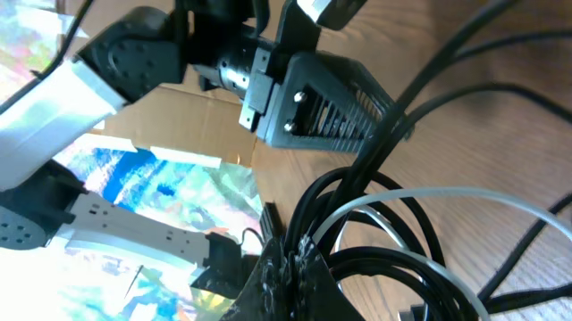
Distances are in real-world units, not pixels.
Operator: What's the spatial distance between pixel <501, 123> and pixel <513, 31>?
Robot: Around 6.9 centimetres.
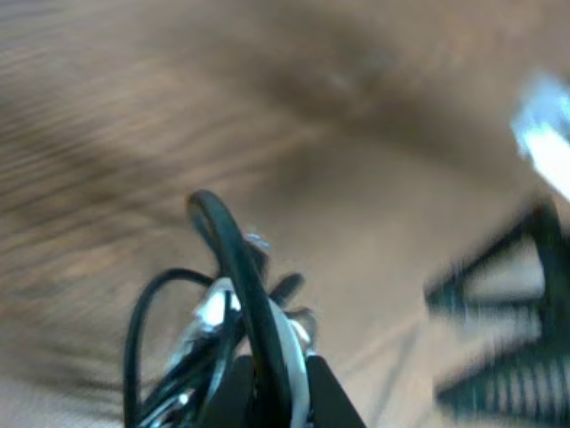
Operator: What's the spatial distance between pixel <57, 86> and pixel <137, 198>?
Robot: Around 10.2 centimetres.
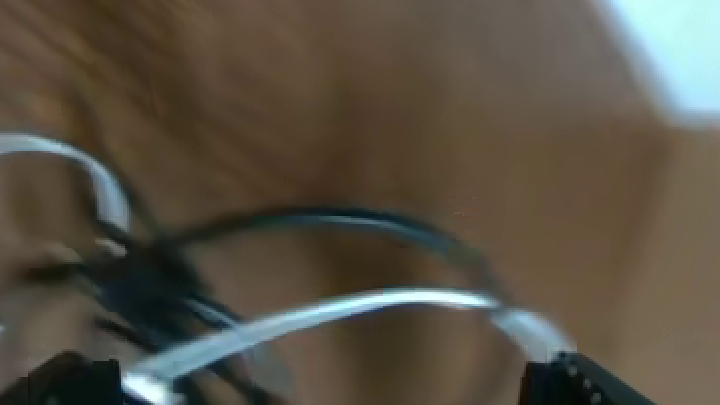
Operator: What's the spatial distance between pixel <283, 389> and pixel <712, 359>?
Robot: Around 63.1 centimetres.
